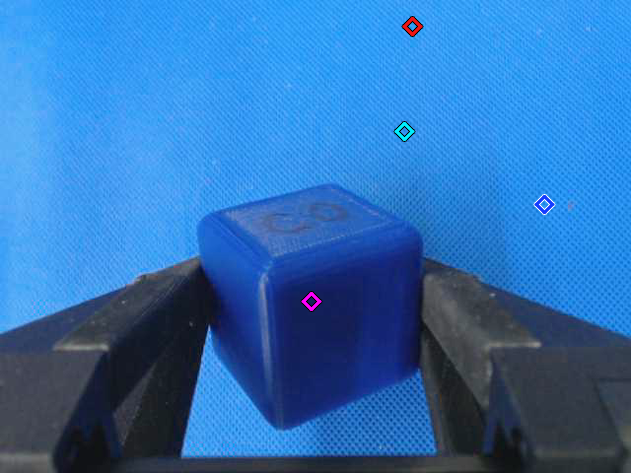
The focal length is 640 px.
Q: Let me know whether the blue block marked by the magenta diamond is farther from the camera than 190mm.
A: no
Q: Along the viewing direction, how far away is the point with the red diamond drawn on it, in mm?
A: The scene depth at the point with the red diamond drawn on it is 205mm.
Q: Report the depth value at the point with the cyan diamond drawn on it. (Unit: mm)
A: The estimated depth of the point with the cyan diamond drawn on it from the camera is 198mm.
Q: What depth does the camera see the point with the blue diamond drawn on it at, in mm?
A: In this image, the depth of the point with the blue diamond drawn on it is roughly 187mm.
